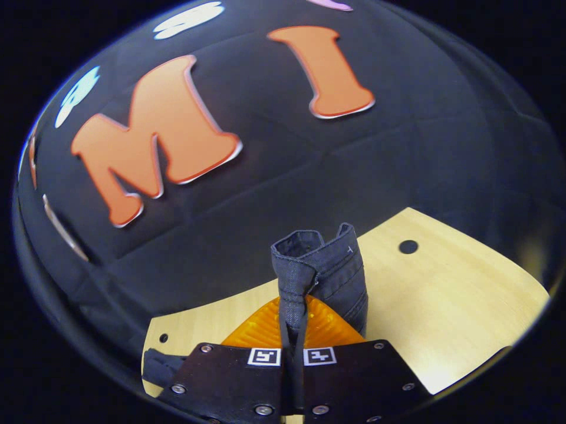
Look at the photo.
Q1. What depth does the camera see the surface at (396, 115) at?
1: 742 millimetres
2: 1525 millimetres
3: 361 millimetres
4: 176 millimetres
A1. 3

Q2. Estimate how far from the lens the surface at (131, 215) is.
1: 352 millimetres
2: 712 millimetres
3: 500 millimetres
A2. 1

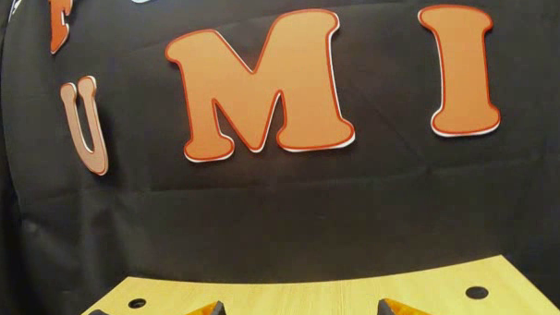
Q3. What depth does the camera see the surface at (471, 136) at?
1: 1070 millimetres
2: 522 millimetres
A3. 2

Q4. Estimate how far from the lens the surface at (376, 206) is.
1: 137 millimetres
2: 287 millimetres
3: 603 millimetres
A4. 3

